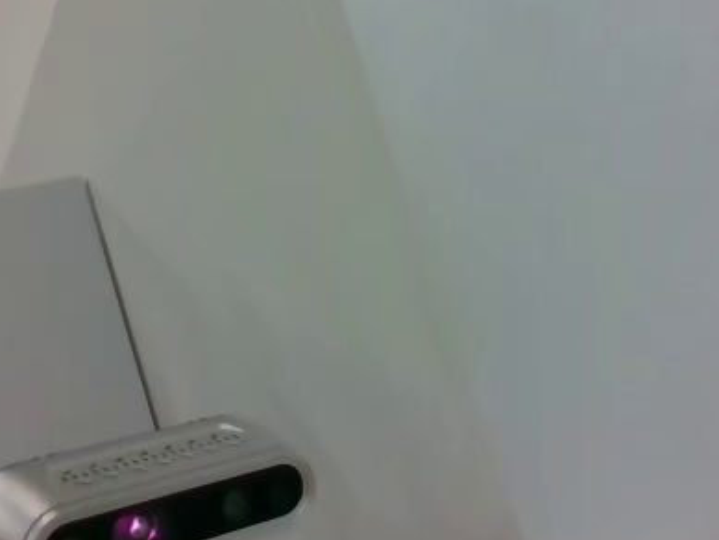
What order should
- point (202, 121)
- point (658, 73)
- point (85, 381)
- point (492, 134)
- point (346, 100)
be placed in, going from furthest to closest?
point (85, 381) > point (202, 121) > point (346, 100) > point (492, 134) > point (658, 73)

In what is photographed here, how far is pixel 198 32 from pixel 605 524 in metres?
0.829

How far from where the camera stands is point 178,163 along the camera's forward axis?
4.963 ft

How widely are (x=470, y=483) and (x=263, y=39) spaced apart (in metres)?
0.519

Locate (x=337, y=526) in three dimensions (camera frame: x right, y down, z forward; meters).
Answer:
(-0.025, 0.298, 1.316)

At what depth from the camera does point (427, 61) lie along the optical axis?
84.0 cm

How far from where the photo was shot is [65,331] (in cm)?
186.5

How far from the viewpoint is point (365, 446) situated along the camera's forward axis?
1217 millimetres

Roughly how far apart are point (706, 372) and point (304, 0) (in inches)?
24.56

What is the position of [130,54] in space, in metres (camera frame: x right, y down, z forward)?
(-0.320, -0.302, 1.574)

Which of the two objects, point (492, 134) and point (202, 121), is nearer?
point (492, 134)

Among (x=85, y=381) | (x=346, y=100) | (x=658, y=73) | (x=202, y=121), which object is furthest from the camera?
(x=85, y=381)

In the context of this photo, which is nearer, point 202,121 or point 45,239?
point 202,121

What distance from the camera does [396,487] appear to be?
1173 mm

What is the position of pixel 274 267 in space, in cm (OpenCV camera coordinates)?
(-10.0, -0.3, 131.3)

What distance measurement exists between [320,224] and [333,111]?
13.5 cm

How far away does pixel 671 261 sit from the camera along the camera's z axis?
64.8 cm

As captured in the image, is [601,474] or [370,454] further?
[370,454]

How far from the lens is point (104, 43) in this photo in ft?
5.430

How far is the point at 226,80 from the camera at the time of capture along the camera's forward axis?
4.330 ft

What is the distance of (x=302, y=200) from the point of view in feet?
3.982

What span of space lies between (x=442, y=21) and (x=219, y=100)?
58.5 cm
